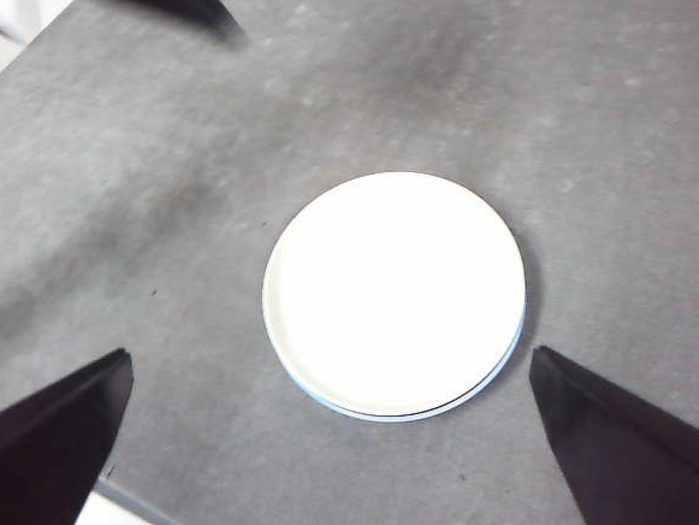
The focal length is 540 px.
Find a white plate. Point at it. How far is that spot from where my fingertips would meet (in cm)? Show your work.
Where the fingertips would meet: pixel (335, 364), depth ≈ 12.3 cm
White plate: pixel (395, 281), depth ≈ 45.1 cm
Ahead = object depth - fingertip depth = 45.1 - 12.3 = 32.8 cm
Right of the fingertips ≈ 5.3 cm
Down from the fingertips ≈ 1.0 cm
Straight-line distance = √(ahead² + right² + down²) = √(32.8² + 5.3² + 1.0²) = 33.2 cm
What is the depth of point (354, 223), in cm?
47.8
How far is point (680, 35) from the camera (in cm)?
53.4
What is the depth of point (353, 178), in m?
0.530
